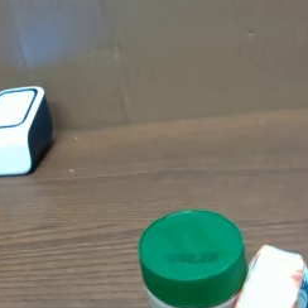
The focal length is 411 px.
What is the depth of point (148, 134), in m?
0.603
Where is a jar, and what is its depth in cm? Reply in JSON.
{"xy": [192, 287], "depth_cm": 22.9}
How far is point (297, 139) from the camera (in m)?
0.501
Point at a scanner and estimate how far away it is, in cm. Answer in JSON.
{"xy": [13, 130], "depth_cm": 56.1}
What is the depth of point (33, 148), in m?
0.571
